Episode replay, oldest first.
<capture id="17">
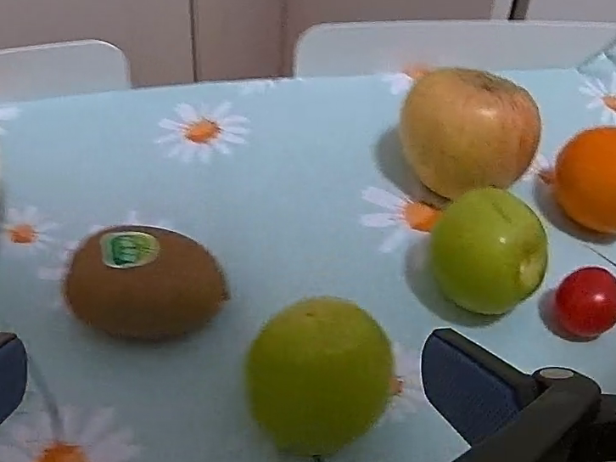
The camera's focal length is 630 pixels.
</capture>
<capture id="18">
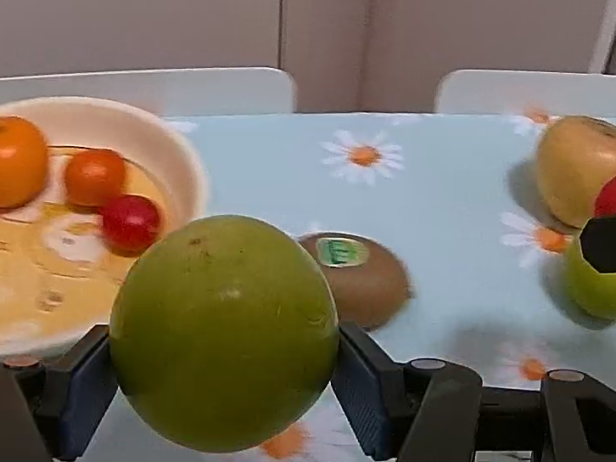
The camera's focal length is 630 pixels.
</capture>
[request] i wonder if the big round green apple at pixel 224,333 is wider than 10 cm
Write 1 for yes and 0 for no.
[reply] 0
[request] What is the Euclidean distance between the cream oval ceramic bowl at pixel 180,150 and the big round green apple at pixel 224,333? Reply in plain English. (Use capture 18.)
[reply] It comes to 24.6 cm.
